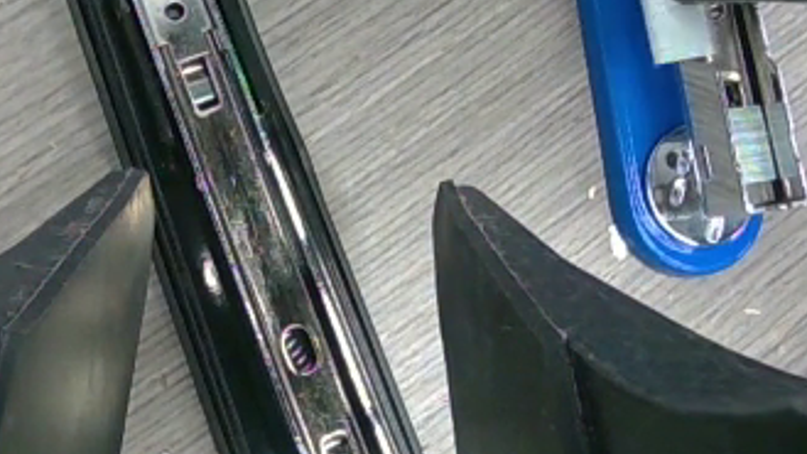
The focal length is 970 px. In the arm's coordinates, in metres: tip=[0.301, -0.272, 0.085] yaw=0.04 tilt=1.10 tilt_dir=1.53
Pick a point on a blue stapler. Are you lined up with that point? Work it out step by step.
Blue stapler: at (685, 82)
Where the gripper would land if it went straight down: (259, 216)
Offset right in the picture ≈ 0.096 m
Offset up in the picture ≈ 0.032 m
Picture right, in the arm's axes = (cos(yaw), sin(yaw)) = (cos(0.04), sin(0.04)) = (0.999, 0.040)
Picture up, in the arm's axes = (-sin(yaw), cos(yaw)) = (-0.040, 0.999)
Move = offset right · picture right + offset up · picture up = 0.096 · (0.999, 0.040) + 0.032 · (-0.040, 0.999) = (0.095, 0.036) m
Target = tip + move = (0.301, -0.272) + (0.095, 0.036) = (0.396, -0.236) m
Distance to move = √(0.095² + 0.036²) = 0.102 m
Lined up (within 0.02 m)? 0.102 ≥ 0.02, so no
